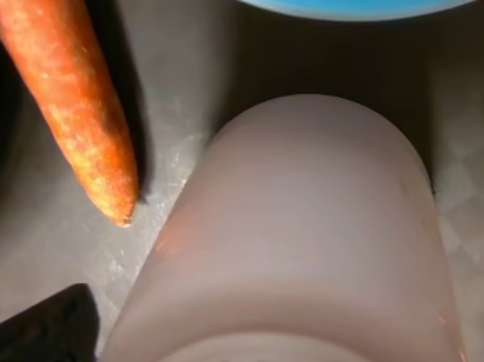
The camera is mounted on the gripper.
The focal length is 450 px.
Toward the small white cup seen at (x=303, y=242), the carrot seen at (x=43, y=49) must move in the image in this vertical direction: down.
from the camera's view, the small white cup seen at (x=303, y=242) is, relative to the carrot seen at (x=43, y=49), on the right.
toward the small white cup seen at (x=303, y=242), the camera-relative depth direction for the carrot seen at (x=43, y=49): closer
